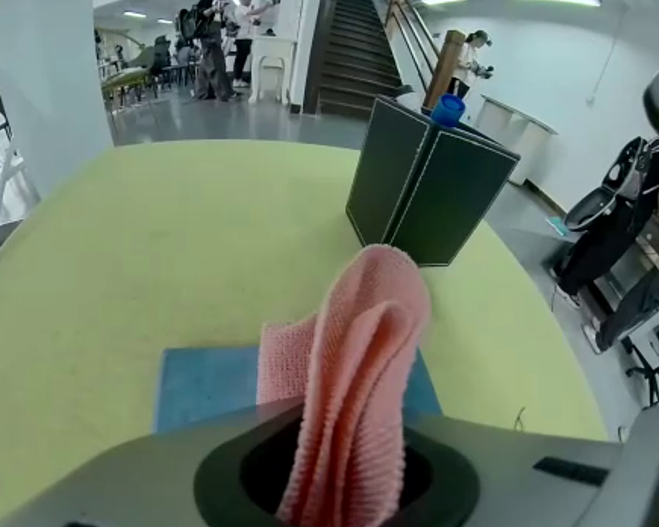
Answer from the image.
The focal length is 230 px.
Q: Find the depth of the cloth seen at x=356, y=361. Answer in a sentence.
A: I'd estimate 9.0 centimetres.
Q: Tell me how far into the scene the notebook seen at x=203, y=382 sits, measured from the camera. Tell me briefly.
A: Approximately 9.4 centimetres.
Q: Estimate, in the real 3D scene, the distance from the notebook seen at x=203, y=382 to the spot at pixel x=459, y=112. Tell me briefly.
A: Approximately 19.3 centimetres.
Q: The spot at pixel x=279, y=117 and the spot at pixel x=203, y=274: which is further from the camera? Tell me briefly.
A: Looks like the spot at pixel x=279, y=117.
